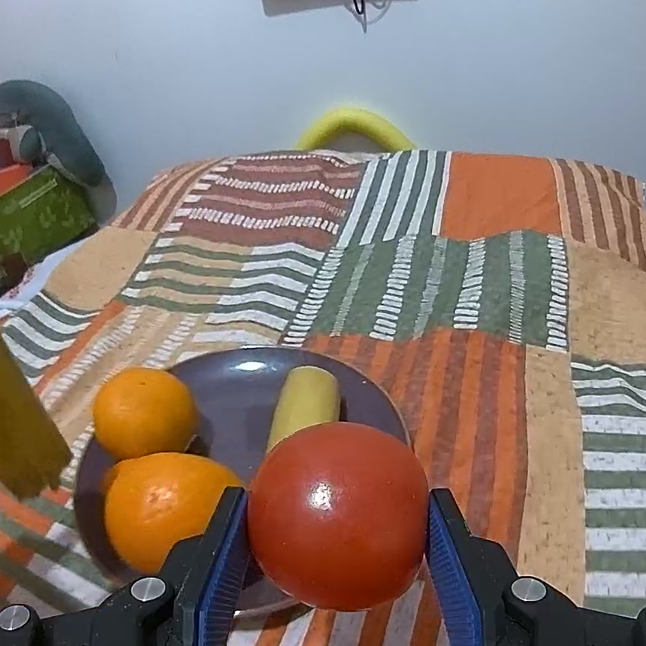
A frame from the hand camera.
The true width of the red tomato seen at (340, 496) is 4 cm.
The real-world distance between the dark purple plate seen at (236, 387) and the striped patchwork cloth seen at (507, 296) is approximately 20 cm.
